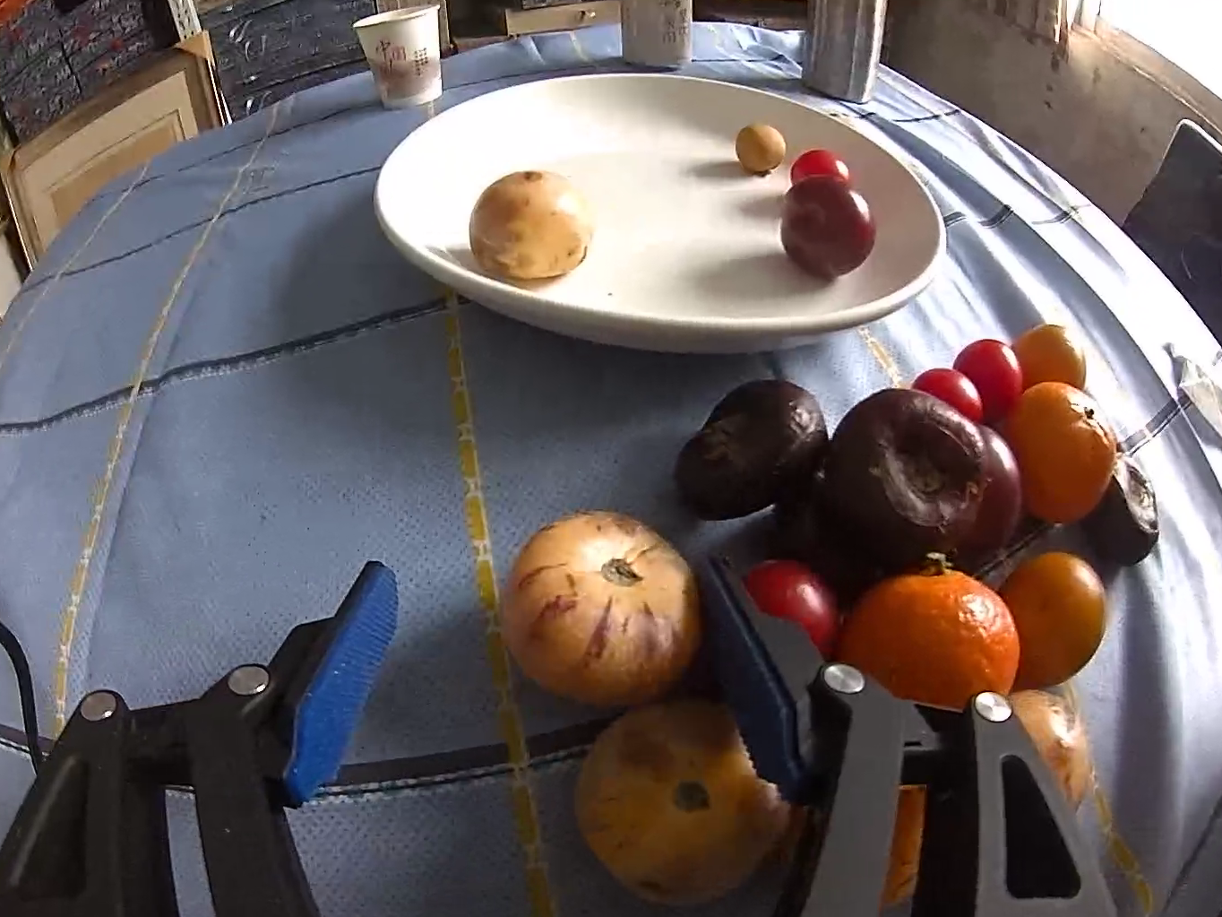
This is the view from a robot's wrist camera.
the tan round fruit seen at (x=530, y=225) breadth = 43 mm.
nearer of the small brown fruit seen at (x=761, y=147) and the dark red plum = The dark red plum.
